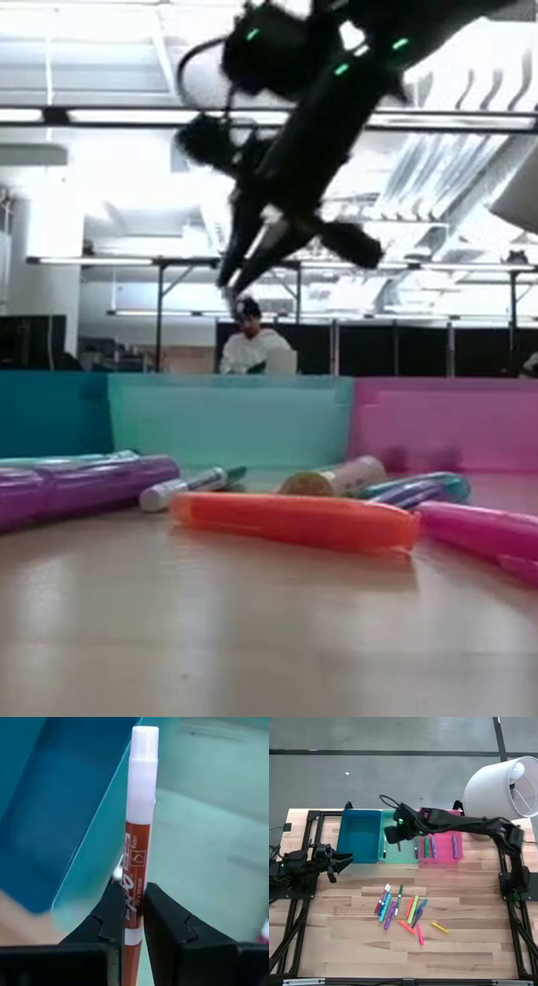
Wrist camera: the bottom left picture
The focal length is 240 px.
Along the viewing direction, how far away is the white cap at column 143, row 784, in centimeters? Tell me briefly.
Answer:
I'd say 7.4 centimetres.
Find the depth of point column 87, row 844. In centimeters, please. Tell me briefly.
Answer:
It's 21.5 centimetres away.
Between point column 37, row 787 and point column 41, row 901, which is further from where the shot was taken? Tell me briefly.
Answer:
Point column 37, row 787 is the farther one.
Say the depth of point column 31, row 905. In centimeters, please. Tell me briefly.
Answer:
It's 22.5 centimetres away.
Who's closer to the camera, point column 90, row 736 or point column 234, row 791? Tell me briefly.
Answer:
Point column 234, row 791 is closest.
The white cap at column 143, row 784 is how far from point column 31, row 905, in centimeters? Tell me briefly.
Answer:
Looks like 19.7 centimetres.
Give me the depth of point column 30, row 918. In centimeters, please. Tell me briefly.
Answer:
Maybe 29.5 centimetres.
